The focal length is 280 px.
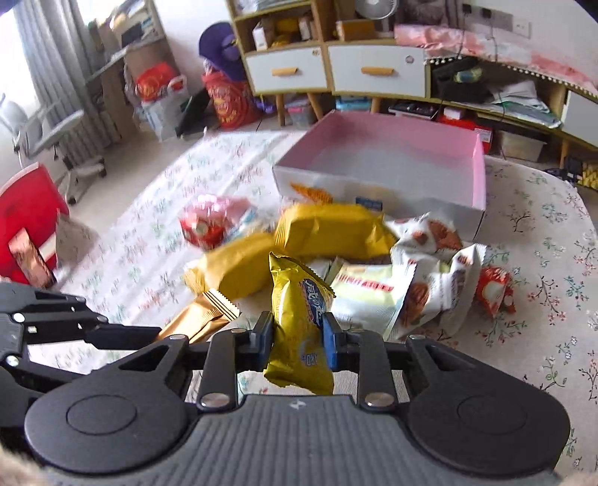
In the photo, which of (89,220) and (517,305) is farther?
(89,220)

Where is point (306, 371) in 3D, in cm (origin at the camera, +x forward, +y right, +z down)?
(12.2, 0.4, 5.4)

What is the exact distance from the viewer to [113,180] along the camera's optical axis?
1429 mm

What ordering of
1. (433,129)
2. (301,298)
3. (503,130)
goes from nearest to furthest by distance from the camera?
(301,298), (433,129), (503,130)

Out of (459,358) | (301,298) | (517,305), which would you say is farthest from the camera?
(517,305)

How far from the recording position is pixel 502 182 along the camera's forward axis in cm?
30.7

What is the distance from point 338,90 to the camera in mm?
973

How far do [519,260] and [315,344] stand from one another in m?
0.256

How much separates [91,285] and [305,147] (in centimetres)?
39.4

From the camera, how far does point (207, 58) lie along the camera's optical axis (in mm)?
1027

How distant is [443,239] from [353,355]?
167mm

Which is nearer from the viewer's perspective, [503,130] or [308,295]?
[308,295]

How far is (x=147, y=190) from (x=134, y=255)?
7.23 inches

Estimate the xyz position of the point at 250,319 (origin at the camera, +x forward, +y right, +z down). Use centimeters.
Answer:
(25.7, -4.3, 6.2)

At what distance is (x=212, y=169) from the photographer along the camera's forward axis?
1.546 ft

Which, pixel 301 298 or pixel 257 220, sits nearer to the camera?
pixel 301 298

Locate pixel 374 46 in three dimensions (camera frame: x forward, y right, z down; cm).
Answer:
(75.8, 27.7, -74.1)

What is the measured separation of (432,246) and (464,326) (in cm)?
7.7

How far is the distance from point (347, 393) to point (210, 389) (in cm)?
15.9

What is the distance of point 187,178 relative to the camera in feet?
1.562

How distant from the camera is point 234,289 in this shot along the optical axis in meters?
0.244

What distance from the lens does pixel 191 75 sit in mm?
1476

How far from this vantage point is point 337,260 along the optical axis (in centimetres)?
25.5
